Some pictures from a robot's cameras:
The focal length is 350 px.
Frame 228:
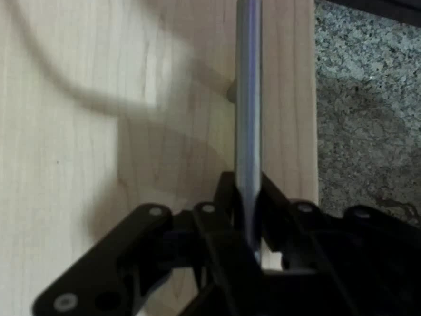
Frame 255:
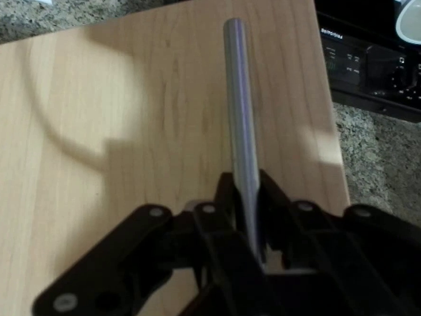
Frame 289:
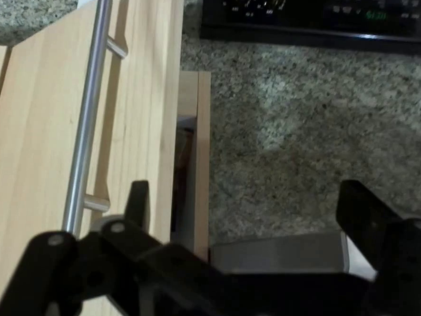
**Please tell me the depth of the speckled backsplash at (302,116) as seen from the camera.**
76.8 centimeters or so.

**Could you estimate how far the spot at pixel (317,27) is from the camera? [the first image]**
67.6 centimeters.

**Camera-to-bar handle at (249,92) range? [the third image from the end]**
About 15.5 centimeters.

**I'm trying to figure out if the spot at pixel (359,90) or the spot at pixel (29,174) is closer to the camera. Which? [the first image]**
the spot at pixel (29,174)

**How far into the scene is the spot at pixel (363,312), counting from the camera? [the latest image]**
It's about 7.6 centimeters away.

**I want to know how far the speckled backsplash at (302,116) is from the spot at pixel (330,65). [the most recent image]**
Approximately 15.4 centimeters.

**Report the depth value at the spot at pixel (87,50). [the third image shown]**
Its depth is about 30.8 centimeters.

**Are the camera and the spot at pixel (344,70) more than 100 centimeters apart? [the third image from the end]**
no

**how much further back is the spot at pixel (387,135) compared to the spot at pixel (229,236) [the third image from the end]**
By about 61.4 centimeters.

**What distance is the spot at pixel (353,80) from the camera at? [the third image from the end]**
Its depth is about 69.8 centimeters.

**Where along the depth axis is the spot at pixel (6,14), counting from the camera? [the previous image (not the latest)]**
Looks like 58.9 centimeters.

